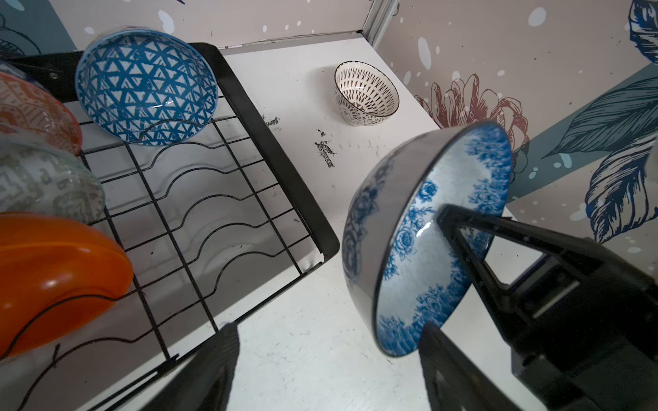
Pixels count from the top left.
As the picture shows it, must the plain orange bowl at x=53, y=274 be moved right or left so that it lines up with the unmoving gripper? Answer in JSON.
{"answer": "right"}
In the camera view, which horizontal direction from the gripper is the blue triangle-patterned bowl at x=146, y=89 in? Answer in JSON.
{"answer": "left"}
In image coordinates, must the plain orange bowl at x=53, y=274 move up or down to reach the blue triangle-patterned bowl at x=146, y=89? Answer in JSON.
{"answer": "up"}
